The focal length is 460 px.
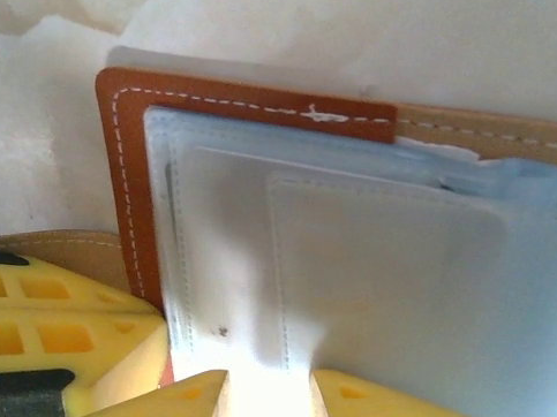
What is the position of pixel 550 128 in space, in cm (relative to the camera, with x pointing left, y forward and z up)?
(-3.9, 6.5, 1.1)

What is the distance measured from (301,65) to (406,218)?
0.030 m

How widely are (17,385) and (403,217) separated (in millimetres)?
68

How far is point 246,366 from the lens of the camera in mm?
103

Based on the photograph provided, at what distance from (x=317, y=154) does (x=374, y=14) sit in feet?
0.075

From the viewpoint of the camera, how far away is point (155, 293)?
109 millimetres

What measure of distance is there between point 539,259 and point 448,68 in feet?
0.104

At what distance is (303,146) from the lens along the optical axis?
77 millimetres

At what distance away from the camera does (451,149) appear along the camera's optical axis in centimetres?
6.9

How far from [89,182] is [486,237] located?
87mm

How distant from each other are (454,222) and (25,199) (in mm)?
107

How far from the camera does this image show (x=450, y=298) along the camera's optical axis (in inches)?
3.01

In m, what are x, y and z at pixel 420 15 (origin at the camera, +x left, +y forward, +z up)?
(-0.020, 0.066, 0.028)

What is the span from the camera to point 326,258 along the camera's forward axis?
0.083 m

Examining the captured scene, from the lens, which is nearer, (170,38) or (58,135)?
(170,38)

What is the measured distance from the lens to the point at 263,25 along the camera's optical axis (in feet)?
0.246

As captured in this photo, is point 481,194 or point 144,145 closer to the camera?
point 481,194

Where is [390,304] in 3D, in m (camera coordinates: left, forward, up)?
(-0.020, 0.081, -0.017)

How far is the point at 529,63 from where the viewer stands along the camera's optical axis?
0.063m

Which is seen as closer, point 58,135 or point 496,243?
point 496,243

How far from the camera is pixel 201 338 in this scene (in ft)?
0.344
